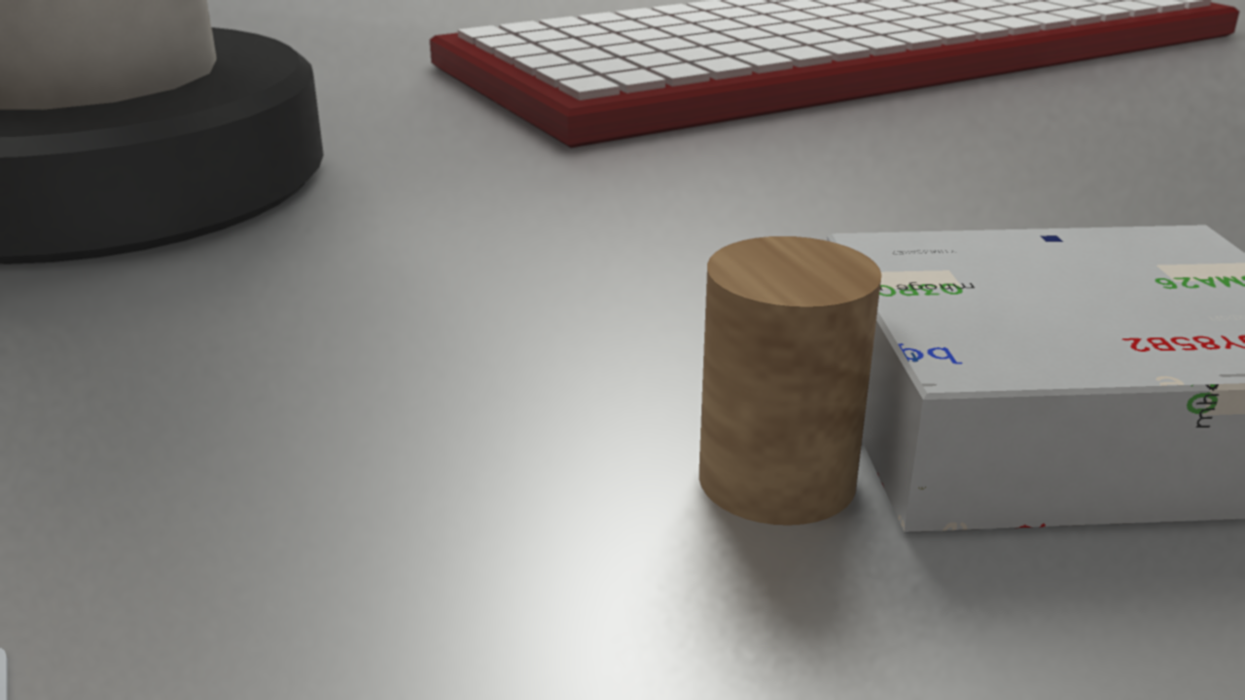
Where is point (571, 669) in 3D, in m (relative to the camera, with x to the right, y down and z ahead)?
(-0.008, 0.049, 0.175)

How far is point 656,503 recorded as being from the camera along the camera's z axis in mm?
213

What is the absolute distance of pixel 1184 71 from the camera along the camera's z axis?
1.618 feet

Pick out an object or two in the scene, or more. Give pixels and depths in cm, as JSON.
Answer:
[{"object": "keyboard", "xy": [787, 54], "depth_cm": 44.7}]

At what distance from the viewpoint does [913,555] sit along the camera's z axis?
19.9cm

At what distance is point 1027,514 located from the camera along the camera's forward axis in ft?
0.67

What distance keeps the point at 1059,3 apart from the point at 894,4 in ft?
0.26

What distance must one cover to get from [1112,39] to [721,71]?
0.664 ft

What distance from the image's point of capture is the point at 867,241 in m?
0.25

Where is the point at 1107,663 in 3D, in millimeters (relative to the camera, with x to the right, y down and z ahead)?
(74, 48, 176)

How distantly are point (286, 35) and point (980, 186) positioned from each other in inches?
13.55

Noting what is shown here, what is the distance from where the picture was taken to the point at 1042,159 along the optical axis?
388 millimetres

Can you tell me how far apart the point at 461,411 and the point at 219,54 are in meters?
0.19

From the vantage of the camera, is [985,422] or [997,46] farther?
[997,46]

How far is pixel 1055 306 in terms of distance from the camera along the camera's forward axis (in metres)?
0.22

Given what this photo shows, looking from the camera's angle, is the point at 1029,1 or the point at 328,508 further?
the point at 1029,1

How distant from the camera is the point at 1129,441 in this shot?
198 millimetres

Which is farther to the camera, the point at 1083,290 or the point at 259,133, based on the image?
the point at 259,133
